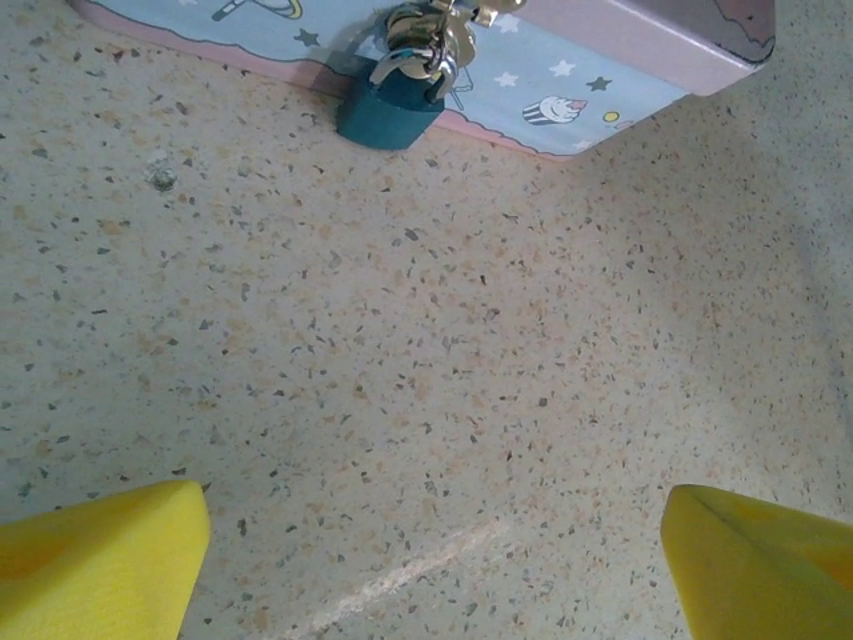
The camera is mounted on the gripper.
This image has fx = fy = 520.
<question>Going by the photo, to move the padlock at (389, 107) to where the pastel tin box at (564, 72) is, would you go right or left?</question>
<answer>right</answer>
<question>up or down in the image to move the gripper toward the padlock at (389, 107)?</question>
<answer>up</answer>
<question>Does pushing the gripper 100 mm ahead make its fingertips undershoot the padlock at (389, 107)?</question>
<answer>no</answer>
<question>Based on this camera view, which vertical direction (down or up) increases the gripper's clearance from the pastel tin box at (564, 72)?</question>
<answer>down</answer>
